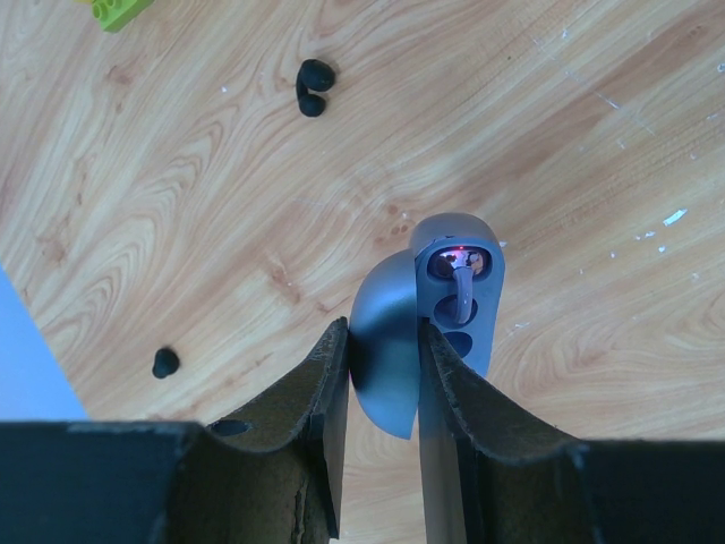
Which of the black buds at <312, 83> and the case at <455, 283> is the camera farther from?
=> black buds
Which of pixel <156, 374> and pixel <370, 350> is the camera farther from?
=> pixel <156, 374>
Which of pixel <499, 74> and pixel <83, 69> is the camera farther from?
=> pixel <83, 69>
Which of pixel <18, 74> and pixel <8, 440> is the camera farther from?
=> pixel <18, 74>
Tell me the distance from the camera to pixel <510, 147>. Give it in mm. No need to be exact. Leave out the unit.
=> 210
What's the spatial distance between the case at <455, 283> and pixel <8, 440>? Give it in mm. No need to be exact. Leave out the unit.
=> 117
If I drew a straight line from the black buds at <312, 83> to pixel <83, 69>, how long would it be? Give it in mm. No need to be exact. Leave out the unit.
=> 211
